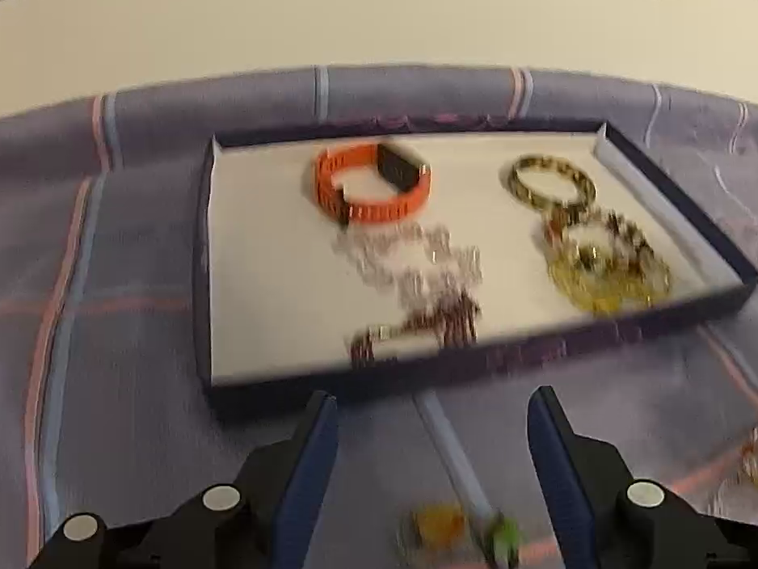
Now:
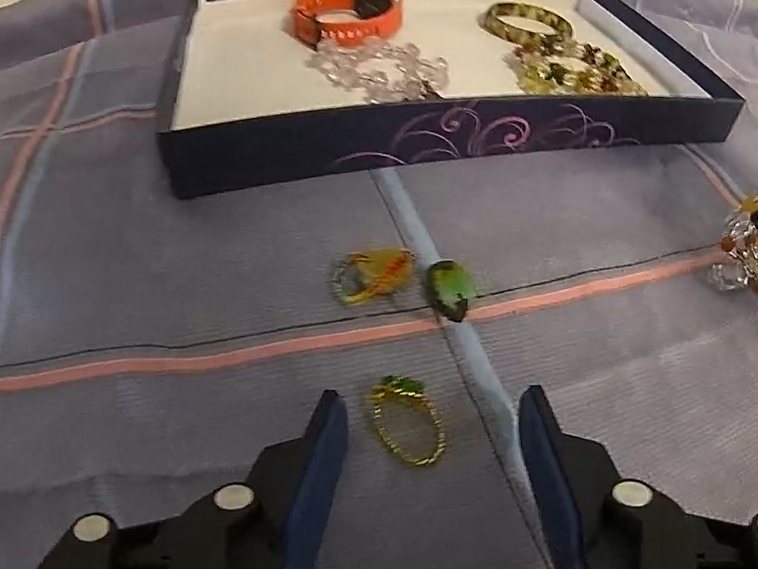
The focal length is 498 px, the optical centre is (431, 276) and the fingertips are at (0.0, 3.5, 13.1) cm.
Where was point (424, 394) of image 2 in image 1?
out of view
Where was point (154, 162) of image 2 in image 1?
[188, 379]
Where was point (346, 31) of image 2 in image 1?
[373, 212]
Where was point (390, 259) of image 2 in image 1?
[447, 520]
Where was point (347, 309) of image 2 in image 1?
[408, 562]
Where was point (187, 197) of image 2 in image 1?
[228, 424]
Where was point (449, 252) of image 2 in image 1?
[498, 500]
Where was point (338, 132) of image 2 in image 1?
[385, 377]
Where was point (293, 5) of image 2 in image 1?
[313, 163]
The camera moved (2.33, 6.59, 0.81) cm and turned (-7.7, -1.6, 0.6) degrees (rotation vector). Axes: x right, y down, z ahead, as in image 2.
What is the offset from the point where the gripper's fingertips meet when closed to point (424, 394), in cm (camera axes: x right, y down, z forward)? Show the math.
Match in image 1: out of view, so can't triangulate
Estimated depth ≈ 13.6 cm
Right of the camera = (x − centre x) × depth ÷ focal length = (424 − 431) × 13.6 ÷ 498 = -0.2 cm
Down from the camera = (y − centre y) × depth ÷ focal length = (394 − 276) × 13.6 ÷ 498 = 3.2 cm
Offset = (right, down, depth) − fingertips = (-0.2, 3.2, 13.6) − (0.0, 3.5, 13.1) = (-0.2, -0.3, 0.5) cm
Between the fingers? maybe
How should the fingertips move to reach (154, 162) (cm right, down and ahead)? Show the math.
Match in image 1: (188, 379)
Lens distortion: too large to triangulate
Estimated depth ≈ 18.8 cm
Right of the camera ≈ -12.0 cm
Down from the camera ≈ -4.9 cm
Offset = (right, down, depth) − fingertips = (-12.0, -4.9, 18.8) − (0.0, 3.5, 13.1) = (-12.0, -8.4, 5.7) cm
Between the fingers? no
